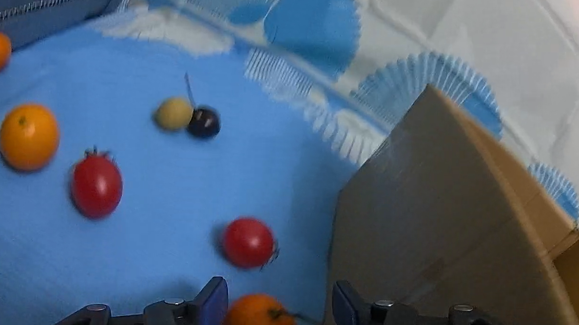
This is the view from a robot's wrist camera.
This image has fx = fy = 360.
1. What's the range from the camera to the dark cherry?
about 269 mm
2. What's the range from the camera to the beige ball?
about 256 mm
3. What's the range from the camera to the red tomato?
about 204 mm
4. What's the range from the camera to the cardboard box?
about 151 mm
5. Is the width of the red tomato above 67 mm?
no
